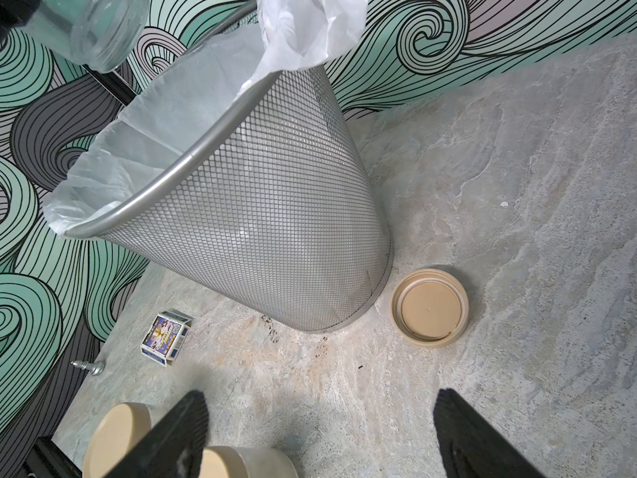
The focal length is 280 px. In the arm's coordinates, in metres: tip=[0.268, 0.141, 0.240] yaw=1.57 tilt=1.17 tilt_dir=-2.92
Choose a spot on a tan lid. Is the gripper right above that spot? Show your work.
Tan lid: pixel (429, 299)
Where the gripper would land: (434, 453)
Gap right in the picture ≈ 0.029 m
Gap up in the picture ≈ 0.139 m
Picture right, in the arm's axes = (cos(yaw), sin(yaw)) = (cos(1.57), sin(1.57)) = (0.001, 1.000)
Picture up, in the arm's axes = (-sin(yaw), cos(yaw)) = (-1.000, 0.001)
Move = gap right * picture right + gap up * picture up = 0.029 * (0.001, 1.000) + 0.139 * (-1.000, 0.001) = (-0.139, 0.029) m
Target = tip + move = (0.268, 0.141) + (-0.139, 0.029) = (0.129, 0.170) m
Distance to move = sqrt((-0.139)^2 + 0.029^2) = 0.142 m
Lined up (within 0.02 m)? 0.142 >= 0.02, so no
